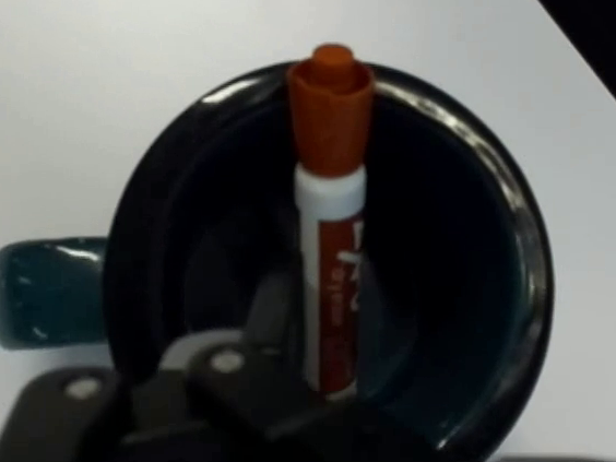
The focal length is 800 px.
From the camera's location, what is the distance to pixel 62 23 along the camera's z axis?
268mm

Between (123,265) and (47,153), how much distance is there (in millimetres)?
99

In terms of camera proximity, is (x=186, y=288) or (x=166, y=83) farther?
(x=166, y=83)

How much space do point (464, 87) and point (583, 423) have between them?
4.87 inches

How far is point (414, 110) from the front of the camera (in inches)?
7.26

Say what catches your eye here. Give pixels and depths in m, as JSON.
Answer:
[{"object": "orange-capped marker", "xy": [333, 234], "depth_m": 0.193}]

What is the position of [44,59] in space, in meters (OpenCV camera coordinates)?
(-0.085, -0.056, 0.266)

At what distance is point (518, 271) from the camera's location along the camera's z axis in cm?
18.5

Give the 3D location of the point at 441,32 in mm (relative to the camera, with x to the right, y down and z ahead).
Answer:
(48, -72, 284)

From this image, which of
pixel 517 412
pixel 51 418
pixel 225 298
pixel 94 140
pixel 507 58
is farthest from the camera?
pixel 507 58

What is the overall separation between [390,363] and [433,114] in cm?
9.1

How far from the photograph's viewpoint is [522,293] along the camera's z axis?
7.24 inches

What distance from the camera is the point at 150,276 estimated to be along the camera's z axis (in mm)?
181

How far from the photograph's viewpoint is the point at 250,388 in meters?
0.11

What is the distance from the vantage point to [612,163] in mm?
286

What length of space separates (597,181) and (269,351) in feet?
0.65

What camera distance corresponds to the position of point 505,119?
11.11 inches

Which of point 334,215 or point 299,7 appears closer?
point 334,215
